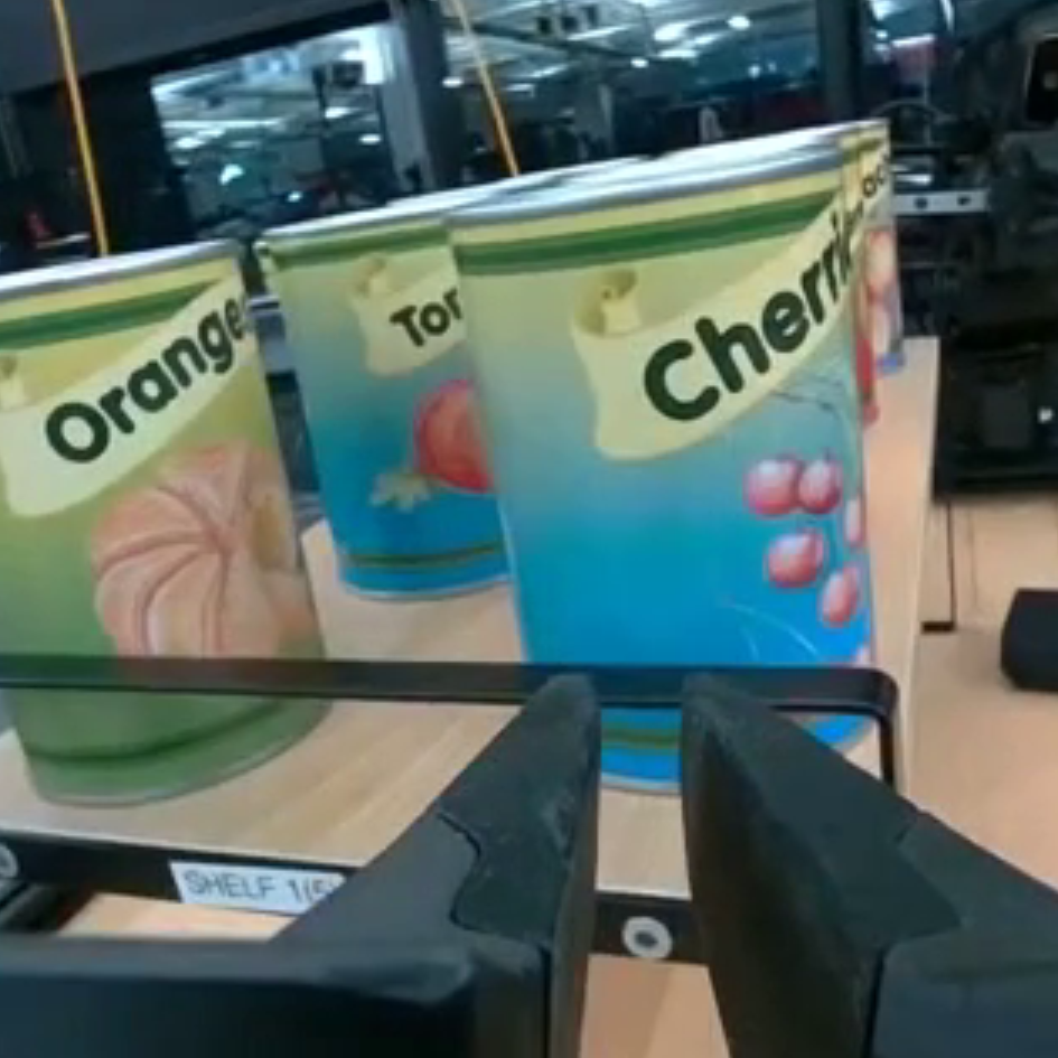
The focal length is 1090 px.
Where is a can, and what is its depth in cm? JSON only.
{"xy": [659, 283], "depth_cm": 15.6}
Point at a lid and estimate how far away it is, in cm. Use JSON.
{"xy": [92, 273], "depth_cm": 18.6}
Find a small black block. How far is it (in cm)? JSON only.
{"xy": [1052, 643], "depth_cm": 47.4}
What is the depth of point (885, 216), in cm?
43.6
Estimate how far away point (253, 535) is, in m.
0.21
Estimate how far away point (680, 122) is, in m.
3.38
